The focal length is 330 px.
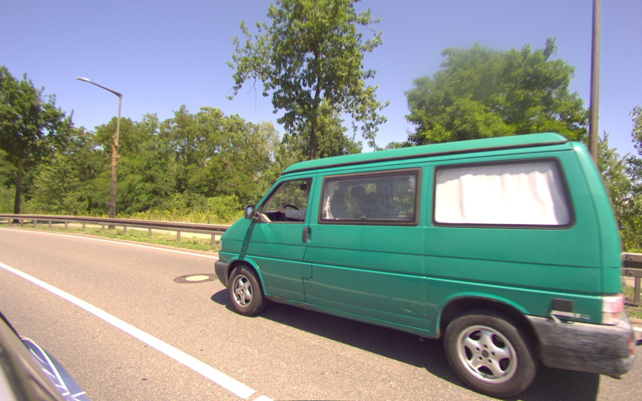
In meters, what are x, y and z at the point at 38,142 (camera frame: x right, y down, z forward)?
(-19.57, -3.88, 23.55)

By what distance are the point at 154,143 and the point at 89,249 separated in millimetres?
29420

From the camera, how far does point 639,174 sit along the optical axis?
2.11 m

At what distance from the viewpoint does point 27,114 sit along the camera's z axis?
21.3m

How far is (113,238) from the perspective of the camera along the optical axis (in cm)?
1324

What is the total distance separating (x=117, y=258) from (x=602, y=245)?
9989mm

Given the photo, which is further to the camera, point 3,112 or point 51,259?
point 3,112

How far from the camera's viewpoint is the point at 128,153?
36.5m

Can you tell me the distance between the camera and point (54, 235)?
50.8 ft

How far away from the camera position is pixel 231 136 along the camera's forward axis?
105 ft

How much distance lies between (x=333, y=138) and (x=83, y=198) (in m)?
30.7

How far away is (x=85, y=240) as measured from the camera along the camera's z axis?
535 inches

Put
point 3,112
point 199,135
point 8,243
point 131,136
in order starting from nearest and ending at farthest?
point 8,243 < point 3,112 < point 199,135 < point 131,136

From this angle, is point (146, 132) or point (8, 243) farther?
point (146, 132)

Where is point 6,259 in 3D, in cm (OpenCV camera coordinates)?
(-824, 157, 889)

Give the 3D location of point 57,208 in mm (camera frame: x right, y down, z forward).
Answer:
(-26849, 862, 34678)

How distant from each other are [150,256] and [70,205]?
35.1 m

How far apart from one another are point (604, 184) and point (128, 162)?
38649mm

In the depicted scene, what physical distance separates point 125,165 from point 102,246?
86.0 feet

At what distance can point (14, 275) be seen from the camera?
6985 millimetres

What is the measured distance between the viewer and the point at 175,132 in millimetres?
34936

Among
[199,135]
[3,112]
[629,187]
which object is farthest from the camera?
[199,135]

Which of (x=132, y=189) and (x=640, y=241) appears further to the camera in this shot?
(x=132, y=189)
